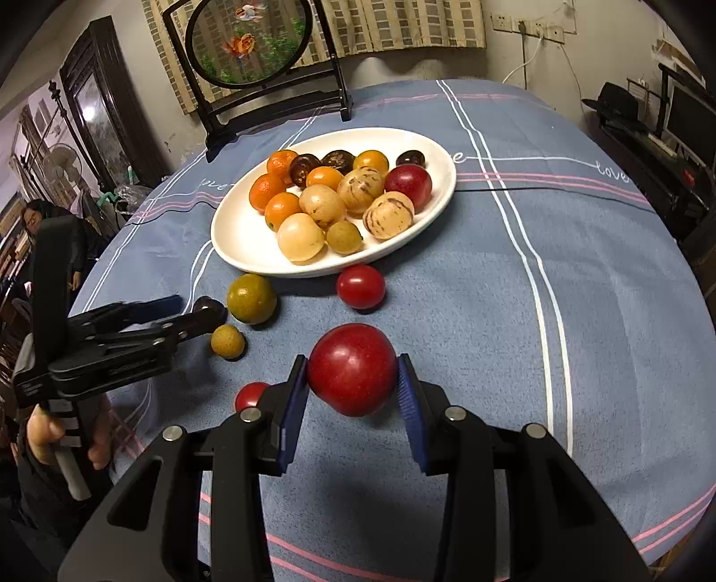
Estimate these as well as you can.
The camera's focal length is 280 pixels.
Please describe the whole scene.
A table covered with a blue cloth holds a white oval plate of assorted round fruits, with a few more lying on the cloth in front of it. A black gripper reaches in from the bottom with a red fruit in its jaws, and another black gripper with a hand on its handle is at the left. Behind the table are a framed decoration on a stand, a patterned curtain and a pale wall with sockets.
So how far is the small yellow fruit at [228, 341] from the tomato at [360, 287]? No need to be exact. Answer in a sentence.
I get 10 cm.
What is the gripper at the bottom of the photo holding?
It is holding a round, shiny red fruit between its two jaws.
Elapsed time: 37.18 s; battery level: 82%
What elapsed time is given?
The elapsed time given is 37.18 s.
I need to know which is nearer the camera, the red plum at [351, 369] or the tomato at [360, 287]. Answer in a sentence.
The closer one is the red plum.
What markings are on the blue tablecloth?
The tablecloth has white and pink lines and some white cursive writing.
